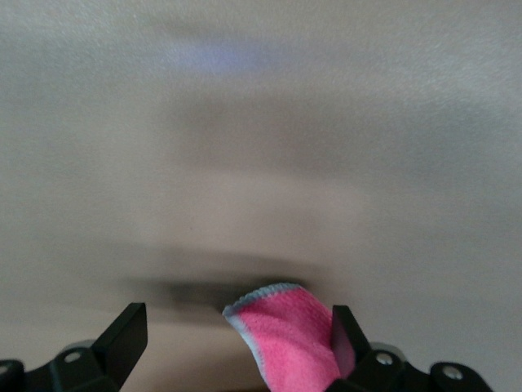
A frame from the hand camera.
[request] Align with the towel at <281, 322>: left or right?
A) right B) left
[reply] A) right
